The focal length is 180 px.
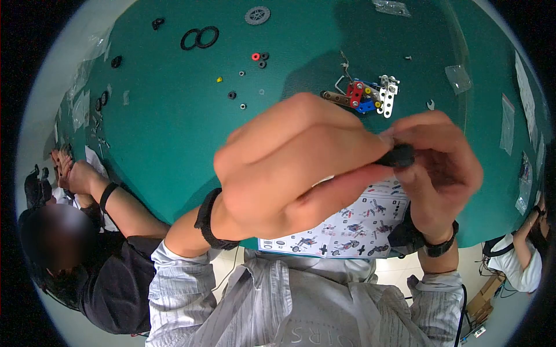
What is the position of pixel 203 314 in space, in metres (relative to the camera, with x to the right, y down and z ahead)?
(-0.129, 0.198, 0.195)

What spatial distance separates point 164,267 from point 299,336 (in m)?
0.227

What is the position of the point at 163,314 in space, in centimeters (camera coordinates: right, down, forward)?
(-17.3, 18.1, 15.1)

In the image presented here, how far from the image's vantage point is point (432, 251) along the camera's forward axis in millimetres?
168

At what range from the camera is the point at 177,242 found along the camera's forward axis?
224 millimetres

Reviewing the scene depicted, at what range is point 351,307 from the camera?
23.6 cm

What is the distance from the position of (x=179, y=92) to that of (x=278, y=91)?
0.165 meters

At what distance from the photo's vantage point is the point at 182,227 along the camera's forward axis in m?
0.227

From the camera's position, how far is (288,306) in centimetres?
22.9

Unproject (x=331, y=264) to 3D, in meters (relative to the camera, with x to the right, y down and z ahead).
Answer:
(0.097, 0.181, 0.367)

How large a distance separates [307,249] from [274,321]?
0.130 m

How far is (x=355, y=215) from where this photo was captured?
240 millimetres

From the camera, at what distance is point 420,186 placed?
0.090 m

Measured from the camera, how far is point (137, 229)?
271 mm

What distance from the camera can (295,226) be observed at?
113mm
